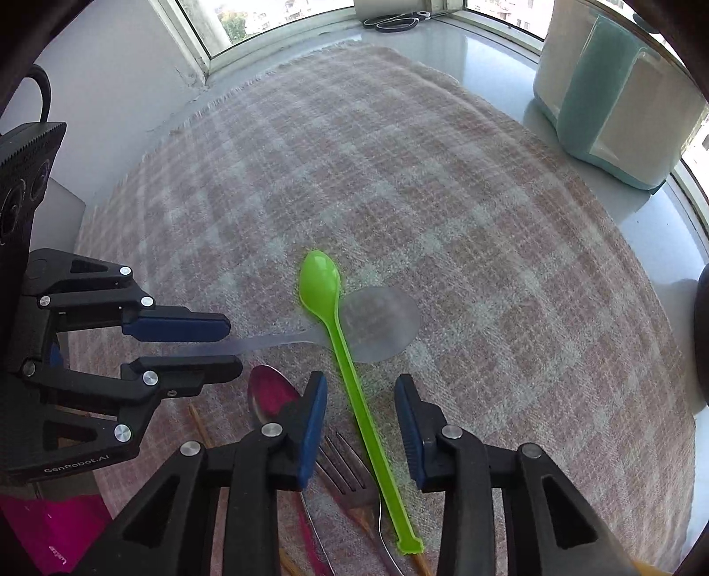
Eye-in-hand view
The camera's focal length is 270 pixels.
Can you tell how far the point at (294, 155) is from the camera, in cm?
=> Approximately 18.2 centimetres
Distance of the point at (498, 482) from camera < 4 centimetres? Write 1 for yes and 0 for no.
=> 0
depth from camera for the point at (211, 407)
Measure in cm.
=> Approximately 14.1 centimetres
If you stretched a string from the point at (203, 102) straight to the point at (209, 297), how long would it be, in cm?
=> Approximately 32.7 centimetres
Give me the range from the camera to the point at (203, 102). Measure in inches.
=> Approximately 10.2 inches
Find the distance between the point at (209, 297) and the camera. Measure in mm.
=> Approximately 160 millimetres
